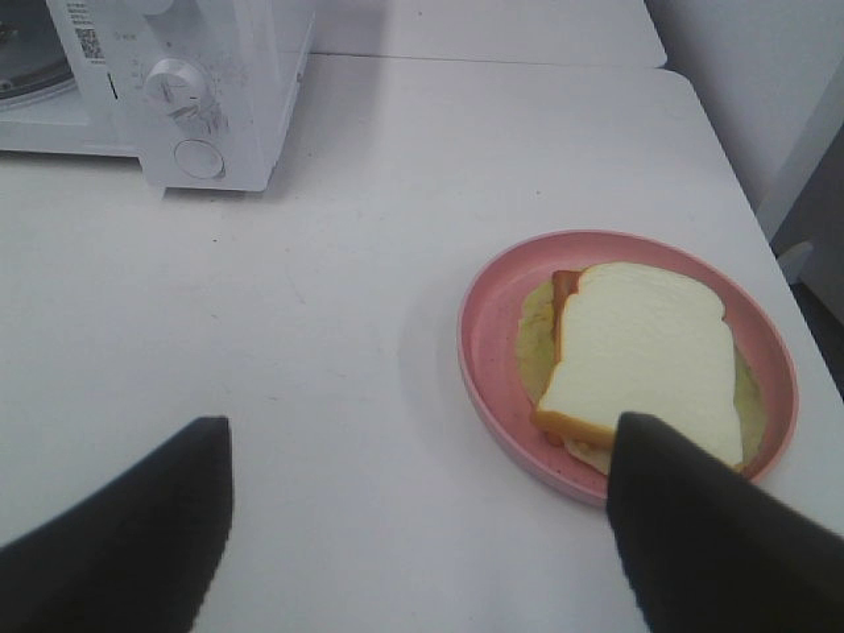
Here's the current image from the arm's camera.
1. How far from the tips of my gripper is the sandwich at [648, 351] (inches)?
11.8 inches
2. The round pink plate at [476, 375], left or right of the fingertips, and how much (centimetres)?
right: 4.1 centimetres
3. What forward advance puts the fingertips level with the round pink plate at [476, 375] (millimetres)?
273 millimetres
